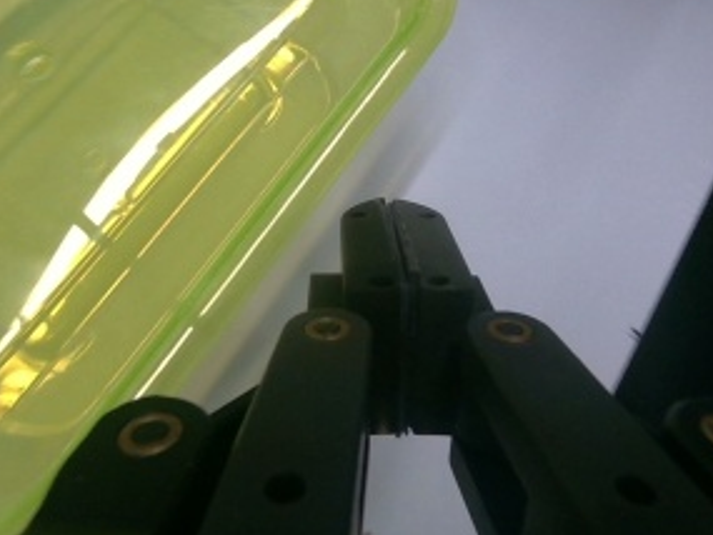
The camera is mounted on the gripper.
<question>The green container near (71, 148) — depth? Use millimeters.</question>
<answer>140 millimeters.</answer>
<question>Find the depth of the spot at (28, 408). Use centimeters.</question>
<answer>12.5 centimeters.</answer>
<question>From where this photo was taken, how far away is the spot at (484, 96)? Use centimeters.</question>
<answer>17.0 centimeters.</answer>
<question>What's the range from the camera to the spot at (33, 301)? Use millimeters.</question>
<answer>130 millimeters.</answer>
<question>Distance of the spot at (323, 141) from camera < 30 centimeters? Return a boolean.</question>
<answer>True</answer>
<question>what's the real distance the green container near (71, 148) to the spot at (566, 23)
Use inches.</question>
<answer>6.4 inches.</answer>
